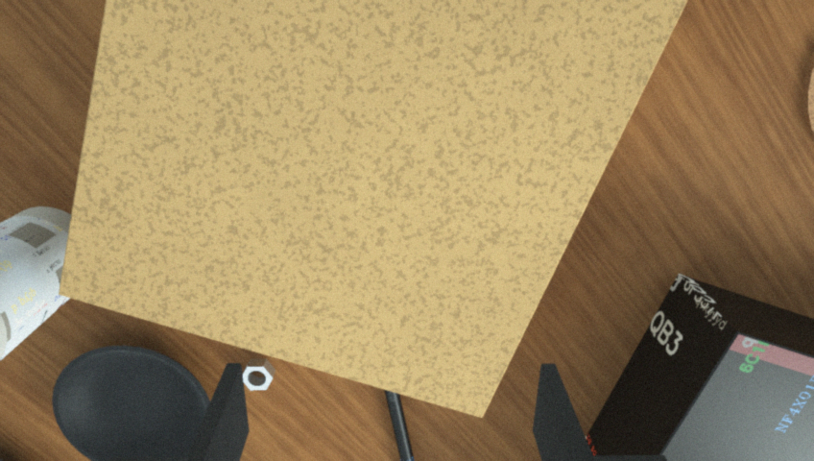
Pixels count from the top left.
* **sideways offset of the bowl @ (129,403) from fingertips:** Left 15.9 cm.
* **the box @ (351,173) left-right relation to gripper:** Left.
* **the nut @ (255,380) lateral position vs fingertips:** Left 8.2 cm.
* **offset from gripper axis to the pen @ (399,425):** Right 0.3 cm, down 14.8 cm.
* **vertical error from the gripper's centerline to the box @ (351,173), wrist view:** Up 2.4 cm.
